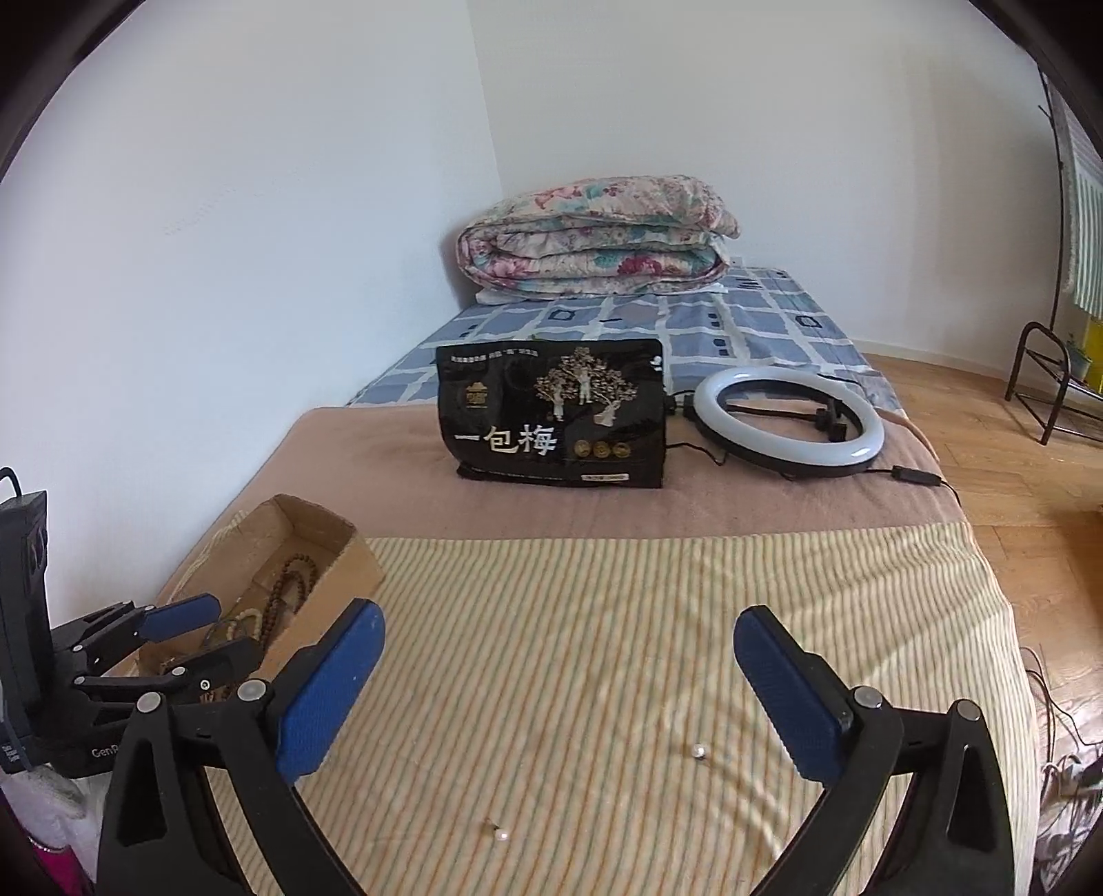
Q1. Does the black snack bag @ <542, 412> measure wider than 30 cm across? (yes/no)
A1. no

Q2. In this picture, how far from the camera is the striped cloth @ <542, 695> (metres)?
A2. 0.269

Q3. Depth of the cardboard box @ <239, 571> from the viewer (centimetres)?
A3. 36.5

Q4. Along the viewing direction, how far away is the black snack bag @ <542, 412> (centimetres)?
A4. 41.9

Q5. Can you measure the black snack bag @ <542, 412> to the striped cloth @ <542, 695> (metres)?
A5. 0.264

